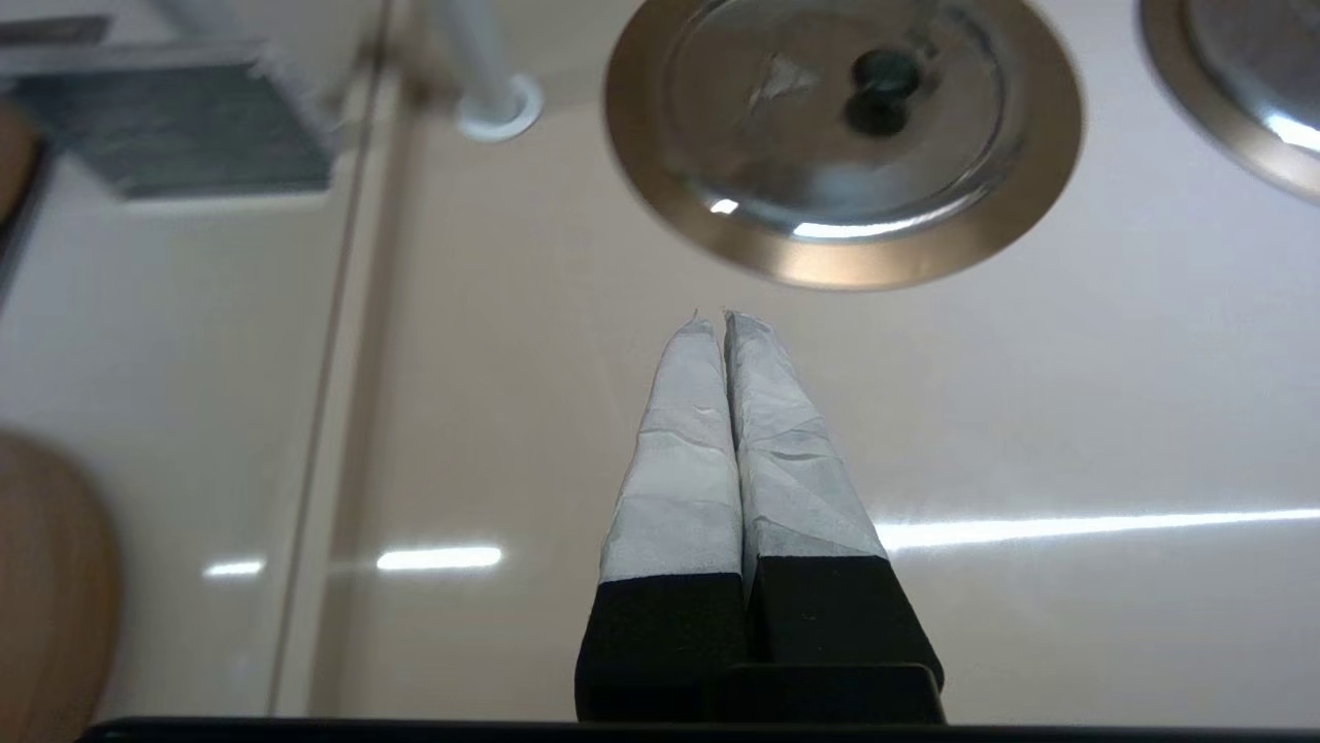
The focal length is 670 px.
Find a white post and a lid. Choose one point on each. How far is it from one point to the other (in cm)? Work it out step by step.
White post: at (501, 101), depth ≈ 43.3 cm
Lid: at (827, 122), depth ≈ 42.5 cm
Gap in the image plane ≈ 21.0 cm
Depth gap = 43.3 − 42.5 = 0.8 cm
Straight-line distance = √(gap in the image plane² + depth gap²) = √(21.0² + 0.8²) = 21.0 cm
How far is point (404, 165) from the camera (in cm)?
44.4
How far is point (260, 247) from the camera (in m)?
0.422
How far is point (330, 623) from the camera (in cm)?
33.0
